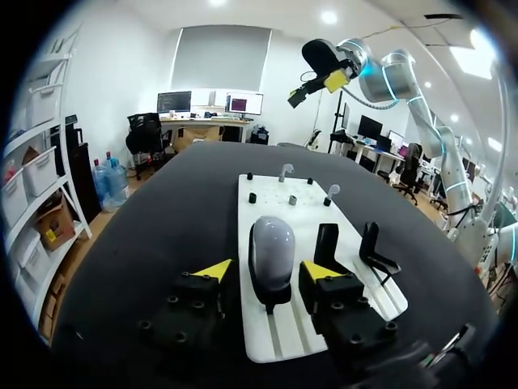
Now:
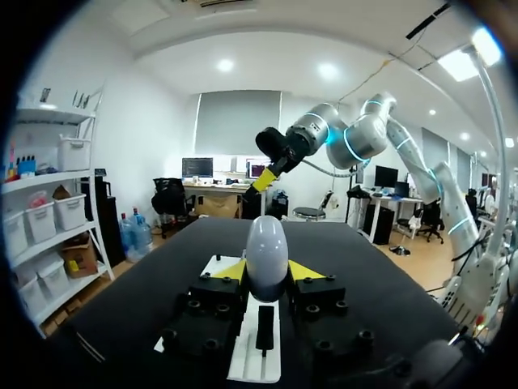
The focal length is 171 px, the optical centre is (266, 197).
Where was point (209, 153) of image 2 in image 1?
[187, 87]
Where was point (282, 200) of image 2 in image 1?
[262, 135]
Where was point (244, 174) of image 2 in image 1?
[223, 108]
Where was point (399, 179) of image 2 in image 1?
[382, 133]
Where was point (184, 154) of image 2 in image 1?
[160, 89]
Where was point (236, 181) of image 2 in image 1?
[215, 114]
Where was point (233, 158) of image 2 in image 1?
[212, 92]
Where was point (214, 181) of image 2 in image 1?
[192, 115]
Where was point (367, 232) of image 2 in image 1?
hidden
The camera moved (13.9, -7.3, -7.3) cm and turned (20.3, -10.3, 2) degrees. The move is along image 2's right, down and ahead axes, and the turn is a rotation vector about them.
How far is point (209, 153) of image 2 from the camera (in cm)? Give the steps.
Match in image 1: (187, 87)
Lens distortion: too large to triangulate
Depth by eye ≈ 291.0 cm
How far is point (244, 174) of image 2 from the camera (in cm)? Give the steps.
Match in image 1: (223, 108)
Lens distortion: too large to triangulate
Depth by eye ≈ 291.0 cm
